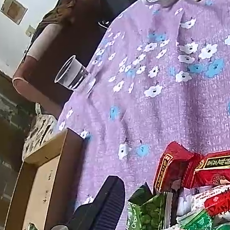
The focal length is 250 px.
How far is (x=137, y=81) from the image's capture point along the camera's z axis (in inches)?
14.79

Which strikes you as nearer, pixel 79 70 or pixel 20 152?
pixel 79 70

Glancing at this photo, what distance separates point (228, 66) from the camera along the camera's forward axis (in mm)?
241

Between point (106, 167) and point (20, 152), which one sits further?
point (20, 152)

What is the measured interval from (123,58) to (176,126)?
0.985 feet

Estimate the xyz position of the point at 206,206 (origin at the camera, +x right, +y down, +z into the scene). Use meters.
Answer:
(0.062, 0.066, 0.163)

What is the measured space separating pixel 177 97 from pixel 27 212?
40.4cm

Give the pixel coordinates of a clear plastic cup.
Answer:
(72, 74)

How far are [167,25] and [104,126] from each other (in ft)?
0.702

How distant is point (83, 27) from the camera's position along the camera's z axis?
1.697 meters

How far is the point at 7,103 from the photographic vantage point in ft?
11.063

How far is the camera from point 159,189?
206 millimetres

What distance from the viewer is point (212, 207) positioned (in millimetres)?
158

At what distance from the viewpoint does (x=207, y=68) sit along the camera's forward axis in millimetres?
270

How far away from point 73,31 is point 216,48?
151.8 cm

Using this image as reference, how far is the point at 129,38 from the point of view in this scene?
0.569m

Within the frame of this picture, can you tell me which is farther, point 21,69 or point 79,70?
point 21,69

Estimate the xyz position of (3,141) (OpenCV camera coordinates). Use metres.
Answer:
(-1.539, 0.348, 3.186)
